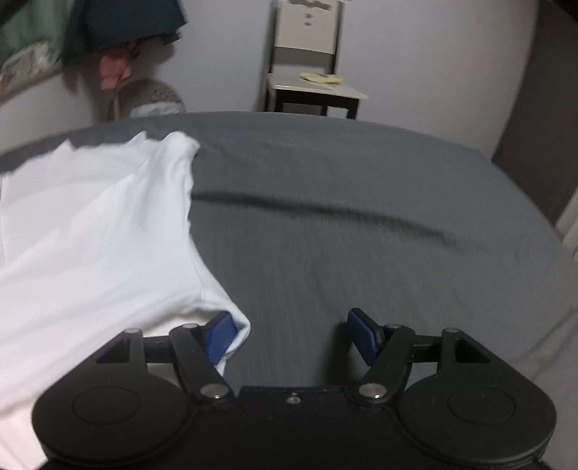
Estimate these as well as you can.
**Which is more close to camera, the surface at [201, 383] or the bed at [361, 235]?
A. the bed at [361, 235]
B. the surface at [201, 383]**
B.

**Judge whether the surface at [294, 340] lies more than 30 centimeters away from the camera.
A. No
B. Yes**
A.

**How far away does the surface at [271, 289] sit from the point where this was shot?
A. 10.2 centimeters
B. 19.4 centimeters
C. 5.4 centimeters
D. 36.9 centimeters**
B.

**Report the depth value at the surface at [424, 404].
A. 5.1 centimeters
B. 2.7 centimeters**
A.

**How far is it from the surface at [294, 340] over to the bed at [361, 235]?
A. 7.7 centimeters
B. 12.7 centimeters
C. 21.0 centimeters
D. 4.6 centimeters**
B.

